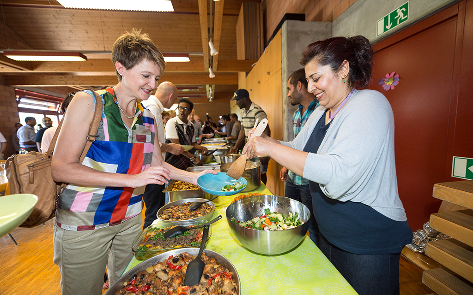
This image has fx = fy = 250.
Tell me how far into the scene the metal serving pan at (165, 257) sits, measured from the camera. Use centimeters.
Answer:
81.7 centimeters
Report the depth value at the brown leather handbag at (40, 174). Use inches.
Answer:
36.4 inches
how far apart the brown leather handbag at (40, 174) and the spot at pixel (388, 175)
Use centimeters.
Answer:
122.3 centimeters
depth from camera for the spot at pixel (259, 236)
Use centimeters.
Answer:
77.0 centimeters
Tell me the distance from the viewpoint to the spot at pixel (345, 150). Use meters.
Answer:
0.719 meters
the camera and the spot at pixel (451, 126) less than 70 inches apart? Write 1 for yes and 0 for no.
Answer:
1
